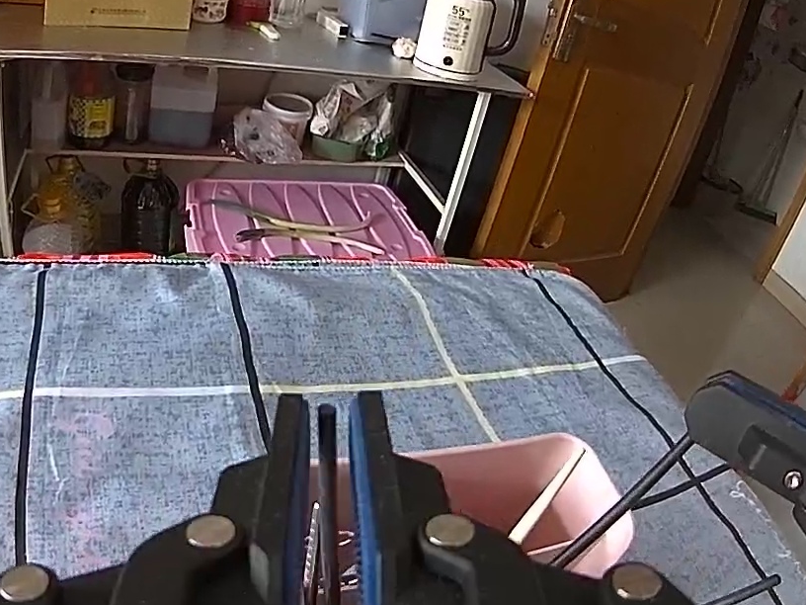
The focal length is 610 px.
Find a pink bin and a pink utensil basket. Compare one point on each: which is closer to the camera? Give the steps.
Pink bin: at (305, 218), depth ≈ 140.4 cm
Pink utensil basket: at (542, 471), depth ≈ 26.3 cm
Compare the depths: 26.3 < 140.4
Closer to the camera: pink utensil basket
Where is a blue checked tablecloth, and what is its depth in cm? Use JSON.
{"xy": [98, 367], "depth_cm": 41.5}
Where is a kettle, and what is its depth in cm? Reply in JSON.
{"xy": [468, 21], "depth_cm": 115.2}
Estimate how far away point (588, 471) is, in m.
0.251
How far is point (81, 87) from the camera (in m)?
1.291
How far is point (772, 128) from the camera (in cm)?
302.8
